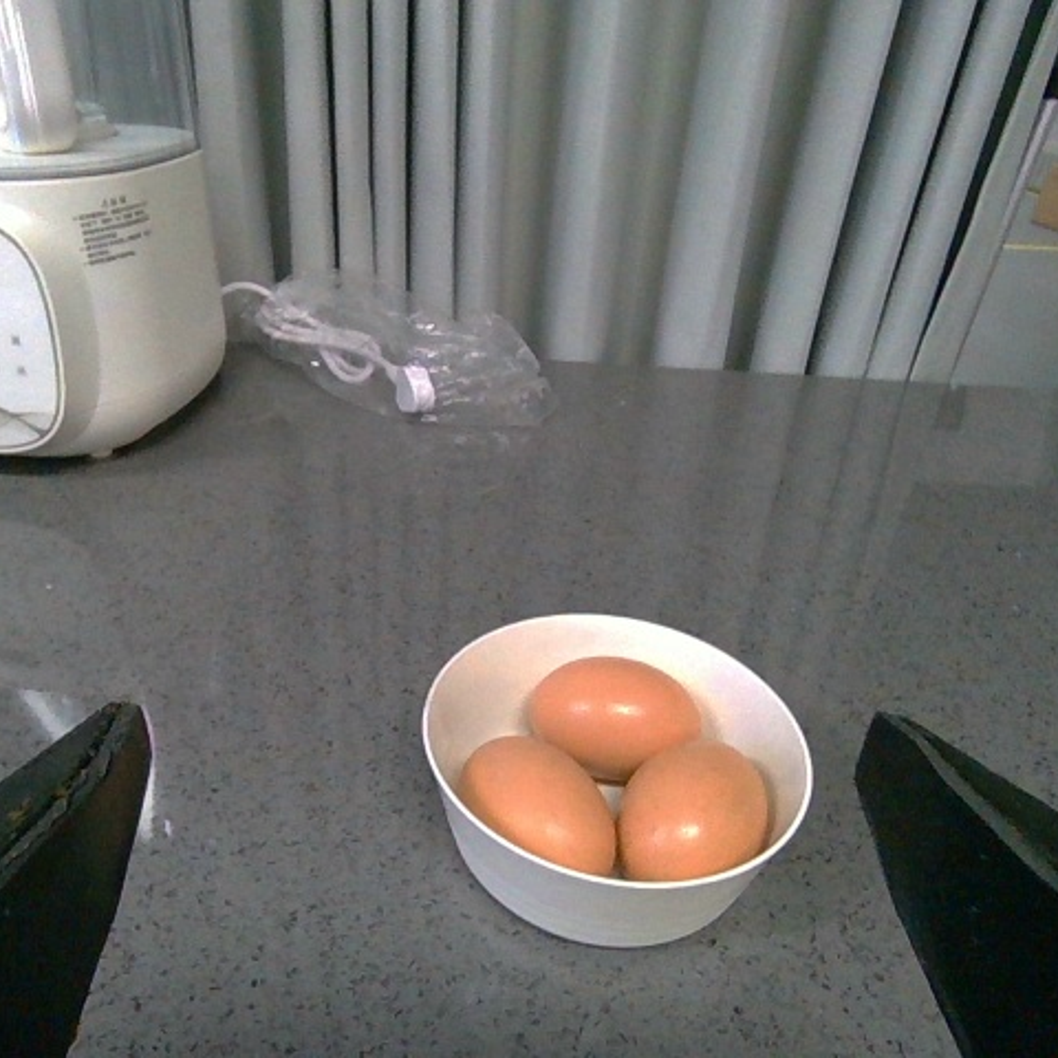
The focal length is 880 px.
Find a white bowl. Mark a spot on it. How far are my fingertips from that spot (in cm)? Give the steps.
Where the fingertips would meet: pixel (487, 737), depth ≈ 10.0 cm
White bowl: pixel (477, 695), depth ≈ 30.4 cm
Ahead = object depth − fingertip depth = 30.4 − 10.0 = 20.4 cm
Right of the fingertips ≈ 1.3 cm
Down from the fingertips ≈ 3.1 cm
Straight-line distance = √(ahead² + right² + down²) = √(20.4² + 1.3² + 3.1²) = 20.7 cm
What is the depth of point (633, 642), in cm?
31.6
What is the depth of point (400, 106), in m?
0.621
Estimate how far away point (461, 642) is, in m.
0.383
